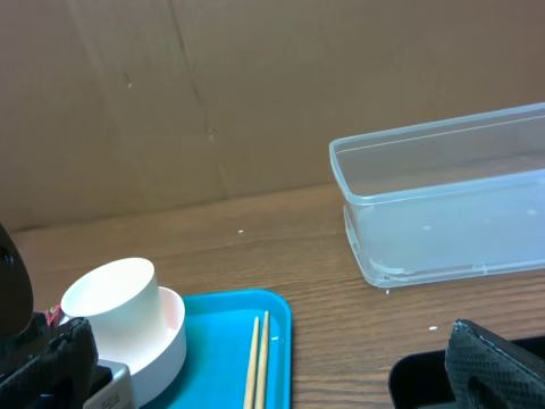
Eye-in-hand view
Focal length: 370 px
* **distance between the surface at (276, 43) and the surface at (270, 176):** 21.2 cm.
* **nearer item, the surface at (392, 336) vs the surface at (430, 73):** The surface at (392, 336).
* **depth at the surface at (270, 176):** 63.5 cm.
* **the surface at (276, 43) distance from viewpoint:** 53.5 cm.
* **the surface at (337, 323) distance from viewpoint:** 34.5 cm.
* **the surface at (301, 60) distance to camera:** 54.4 cm.
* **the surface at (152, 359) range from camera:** 28.1 cm.
